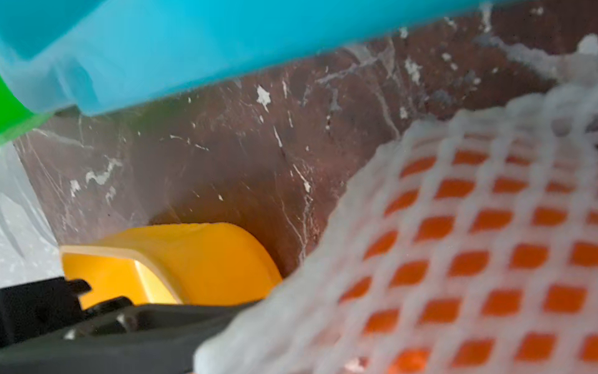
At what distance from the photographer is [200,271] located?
207 mm

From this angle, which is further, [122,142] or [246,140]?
[122,142]

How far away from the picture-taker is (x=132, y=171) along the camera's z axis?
351mm

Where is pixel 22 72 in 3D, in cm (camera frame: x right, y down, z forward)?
(-7.7, -3.0, 11.5)

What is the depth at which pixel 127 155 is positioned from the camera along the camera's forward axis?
344mm

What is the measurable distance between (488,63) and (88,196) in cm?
44.0

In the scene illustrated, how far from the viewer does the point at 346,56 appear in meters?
0.166

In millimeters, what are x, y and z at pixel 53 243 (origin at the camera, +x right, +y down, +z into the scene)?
(-416, 90, 700)

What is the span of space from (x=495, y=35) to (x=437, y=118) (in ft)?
0.101

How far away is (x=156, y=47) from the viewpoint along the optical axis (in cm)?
6.1

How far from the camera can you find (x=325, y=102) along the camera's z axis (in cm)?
18.1

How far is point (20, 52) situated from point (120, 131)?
0.228m

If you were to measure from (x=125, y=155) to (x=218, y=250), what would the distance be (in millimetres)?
171

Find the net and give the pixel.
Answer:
(482, 271)

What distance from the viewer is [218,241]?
229 mm

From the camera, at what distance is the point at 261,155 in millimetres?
223

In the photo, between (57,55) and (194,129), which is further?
(194,129)

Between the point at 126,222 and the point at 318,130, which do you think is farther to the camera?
the point at 126,222
